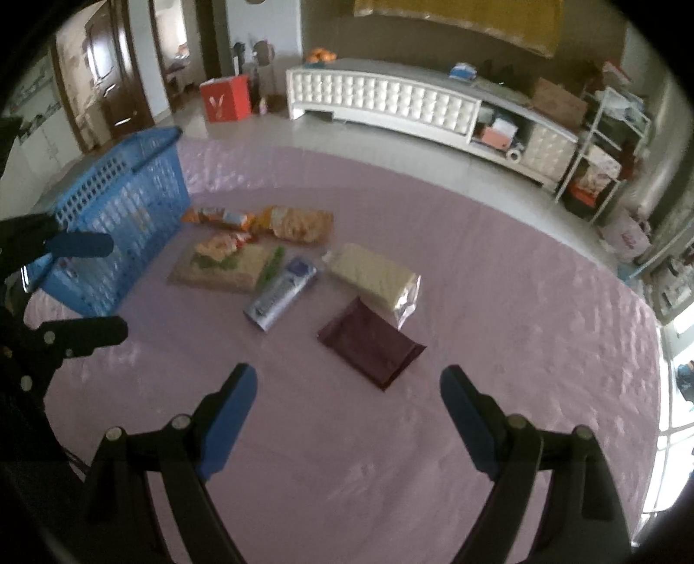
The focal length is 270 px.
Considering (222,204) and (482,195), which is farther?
(482,195)

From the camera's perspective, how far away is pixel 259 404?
0.19 m

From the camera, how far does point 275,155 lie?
1.253 feet

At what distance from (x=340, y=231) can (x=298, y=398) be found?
7.14 inches

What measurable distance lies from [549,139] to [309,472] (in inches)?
63.00

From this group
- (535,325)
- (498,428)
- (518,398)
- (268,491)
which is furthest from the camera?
(535,325)

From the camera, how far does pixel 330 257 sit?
26.2 cm

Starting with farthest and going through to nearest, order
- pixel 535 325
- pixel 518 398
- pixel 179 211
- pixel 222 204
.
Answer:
pixel 222 204 > pixel 179 211 > pixel 535 325 > pixel 518 398

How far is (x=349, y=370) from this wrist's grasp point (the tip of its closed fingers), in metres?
0.08

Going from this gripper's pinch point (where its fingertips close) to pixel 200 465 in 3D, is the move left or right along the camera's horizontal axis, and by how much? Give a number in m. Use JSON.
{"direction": "left", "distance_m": 0.042}

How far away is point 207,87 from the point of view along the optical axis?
4.142 ft

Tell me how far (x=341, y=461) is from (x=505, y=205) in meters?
1.27

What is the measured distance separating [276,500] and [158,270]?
276mm

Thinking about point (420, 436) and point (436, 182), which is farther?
point (436, 182)

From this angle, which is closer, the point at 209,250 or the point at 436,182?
the point at 209,250

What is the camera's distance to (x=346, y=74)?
3.573 ft

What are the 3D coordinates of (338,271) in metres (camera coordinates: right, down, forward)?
(-0.008, -0.022, 0.247)

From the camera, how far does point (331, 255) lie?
0.864ft

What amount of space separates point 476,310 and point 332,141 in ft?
4.46

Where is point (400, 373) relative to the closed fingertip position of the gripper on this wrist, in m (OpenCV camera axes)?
(0.041, 0.026, 0.073)

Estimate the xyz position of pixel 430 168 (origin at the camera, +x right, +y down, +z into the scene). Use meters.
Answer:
(0.401, -0.615, 1.148)

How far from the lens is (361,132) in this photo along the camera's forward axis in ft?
4.34

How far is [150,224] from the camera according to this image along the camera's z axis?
0.811 feet

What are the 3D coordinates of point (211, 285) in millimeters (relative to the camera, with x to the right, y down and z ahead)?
(-139, -10, 246)

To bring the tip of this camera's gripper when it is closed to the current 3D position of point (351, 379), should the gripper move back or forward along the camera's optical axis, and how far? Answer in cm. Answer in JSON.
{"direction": "forward", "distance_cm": 7.5}

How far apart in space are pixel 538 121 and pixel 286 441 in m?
1.55

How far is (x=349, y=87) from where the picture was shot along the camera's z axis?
1.16 m
